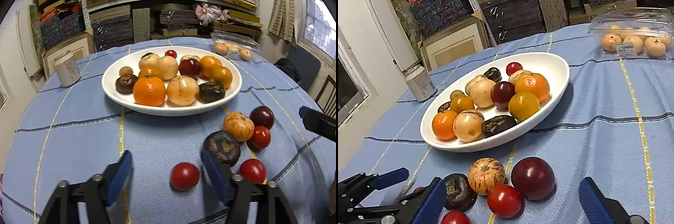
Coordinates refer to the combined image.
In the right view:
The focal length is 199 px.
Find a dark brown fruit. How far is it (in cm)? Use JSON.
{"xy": [459, 192], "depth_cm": 19.6}
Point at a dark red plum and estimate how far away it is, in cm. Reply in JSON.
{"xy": [533, 179], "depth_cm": 16.5}
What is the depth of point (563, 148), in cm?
21.5
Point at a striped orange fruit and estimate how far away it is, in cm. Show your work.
Position in the image: (487, 176)
Opposite edges: (470, 186), (501, 164)
Span in the image = √((501 − 470)² + (186 − 164)²) = 38 px
Actual span ≈ 3.8 cm
Depth = focal length × actual span / span in the image = 199 × 3.8 / 38 = 19.9 cm
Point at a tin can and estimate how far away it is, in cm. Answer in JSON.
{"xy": [420, 84], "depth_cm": 47.3}
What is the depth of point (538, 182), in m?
0.164
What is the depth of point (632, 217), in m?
0.070
